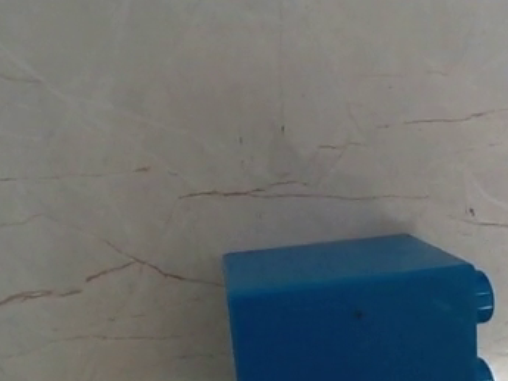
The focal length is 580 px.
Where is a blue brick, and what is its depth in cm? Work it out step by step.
Position in the image: (354, 356)
Endpoints: (235, 370), (476, 344)
Apparent span = sqrt((476 - 235)^2 + (370 - 344)^2) = 242 px
Real span: about 3.8 cm
Depth = focal length * real span / apparent span = 580 * 3.8 / 242 = 9.1 cm
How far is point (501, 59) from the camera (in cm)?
11.6
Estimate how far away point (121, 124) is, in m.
0.106
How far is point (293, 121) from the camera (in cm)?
11.1
